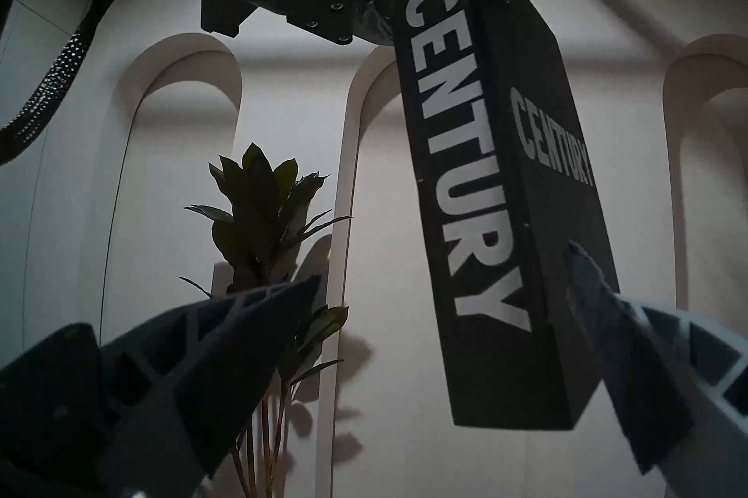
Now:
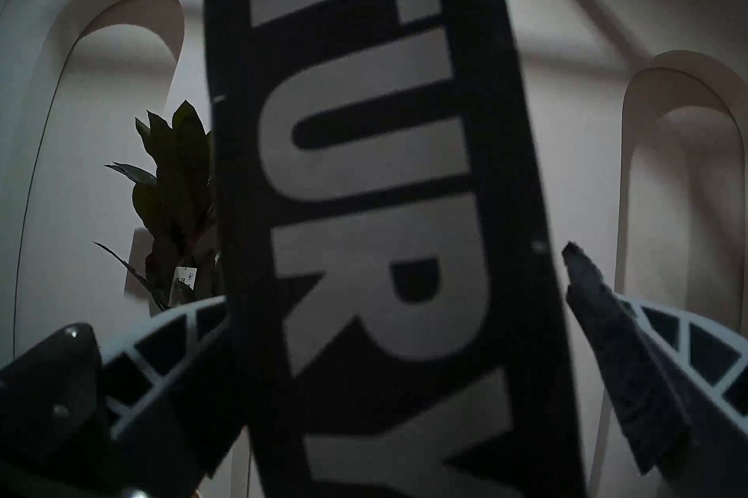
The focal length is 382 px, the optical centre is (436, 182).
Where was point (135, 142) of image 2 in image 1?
[208, 184]
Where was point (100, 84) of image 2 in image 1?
[169, 137]
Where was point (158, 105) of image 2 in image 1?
[226, 150]
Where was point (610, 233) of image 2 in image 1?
[665, 226]
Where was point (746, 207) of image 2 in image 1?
out of view
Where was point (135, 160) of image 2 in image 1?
[209, 201]
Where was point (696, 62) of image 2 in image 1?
[732, 44]
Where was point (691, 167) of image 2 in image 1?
[742, 150]
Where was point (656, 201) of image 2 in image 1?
[710, 189]
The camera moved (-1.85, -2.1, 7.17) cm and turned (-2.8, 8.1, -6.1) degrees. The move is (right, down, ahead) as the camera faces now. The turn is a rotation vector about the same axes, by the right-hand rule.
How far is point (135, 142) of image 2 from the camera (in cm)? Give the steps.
In image 1: (208, 184)
Lens distortion: too large to triangulate
Depth ≈ 150.1 cm
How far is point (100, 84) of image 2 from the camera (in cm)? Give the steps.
In image 1: (169, 137)
Lens distortion: too large to triangulate
Depth ≈ 153.2 cm
